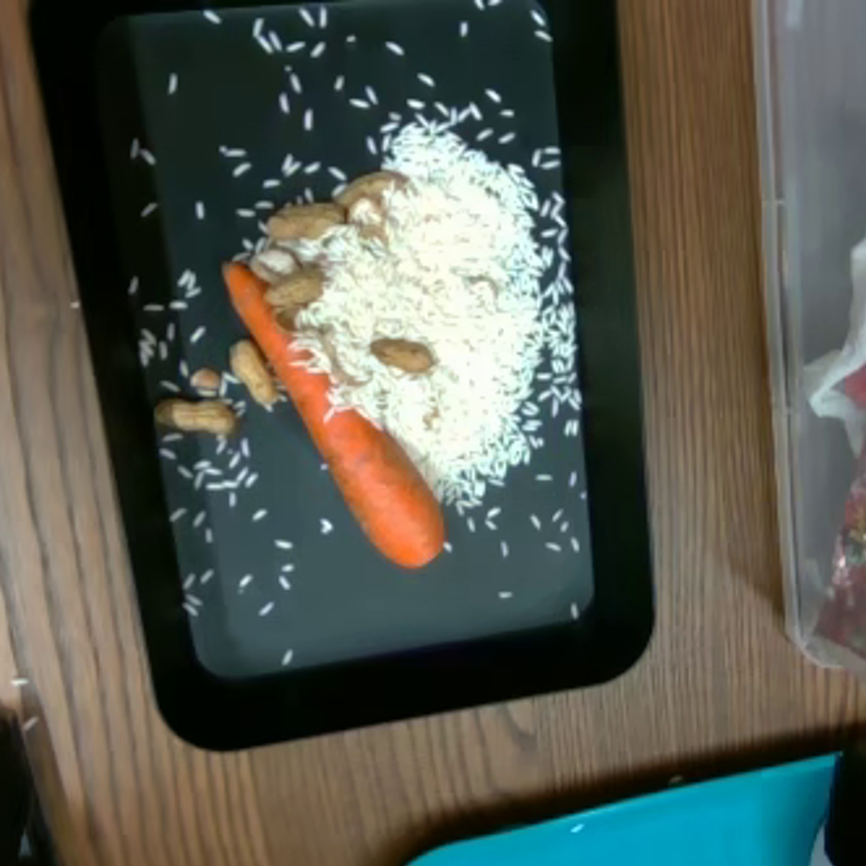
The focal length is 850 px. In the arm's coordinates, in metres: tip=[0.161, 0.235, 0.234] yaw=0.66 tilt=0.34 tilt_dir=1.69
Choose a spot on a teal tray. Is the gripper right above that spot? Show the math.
Teal tray: pixel (679, 862)
Spot straight below the gripper: (316, 459)
Gap right in the image ≈ 0.166 m
Gap up in the image ≈ -0.191 m
Image right, in the arm's axes = (cos(yaw), sin(yaw)) = (cos(0.66), sin(0.66)) = (0.790, 0.613)
Image up, in the arm's axes = (-sin(yaw), cos(yaw)) = (-0.613, 0.790)
Move = gap right × image right + gap up × image up = 0.166 × (0.790, 0.613) + (-0.191) × (-0.613, 0.790) = (0.248, -0.049) m
Goal = tip + move = (0.161, 0.235) + (0.248, -0.049) = (0.409, 0.186) m
Length of the move = √(0.248² + (-0.049)²) = 0.253 m
Lined up (within 0.02 m)? 0.253 ≥ 0.02, so no
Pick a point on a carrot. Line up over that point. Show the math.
Carrot: pixel (389, 499)
Spot straight below the gripper: (316, 459)
Gap right in the image ≈ 0.026 m
Gap up in the image ≈ -0.012 m
Image right, in the arm's axes = (cos(yaw), sin(yaw)) = (cos(0.66), sin(0.66)) = (0.790, 0.613)
Image up, in the arm's axes = (-sin(yaw), cos(yaw)) = (-0.613, 0.790)
Move = gap right × image right + gap up × image up = 0.026 × (0.790, 0.613) + (-0.012) × (-0.613, 0.790) = (0.028, 0.006) m
Goal = tip + move = (0.161, 0.235) + (0.028, 0.006) = (0.189, 0.241) m
Length of the move = √(0.028² + 0.006²) = 0.029 m
Lined up before moving (within 0.02 m)? 0.029 ≥ 0.02, so no
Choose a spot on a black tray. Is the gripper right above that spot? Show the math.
Black tray: pixel (384, 642)
Spot straight below the gripper: (316, 459)
Gap right in the image ≈ 0.028 m
Gap up in the image ≈ -0.076 m
Image right, in the arm's axes = (cos(yaw), sin(yaw)) = (cos(0.66), sin(0.66)) = (0.790, 0.613)
Image up, in the arm's axes = (-sin(yaw), cos(yaw)) = (-0.613, 0.790)
Move = gap right × image right + gap up × image up = 0.028 × (0.790, 0.613) + (-0.076) × (-0.613, 0.790) = (0.069, -0.043) m
Goal = tip + move = (0.161, 0.235) + (0.069, -0.043) = (0.230, 0.192) m
Length of the move = √(0.069² + (-0.043)²) = 0.081 m
Lined up (within 0.02 m)? 0.081 ≥ 0.02, so no
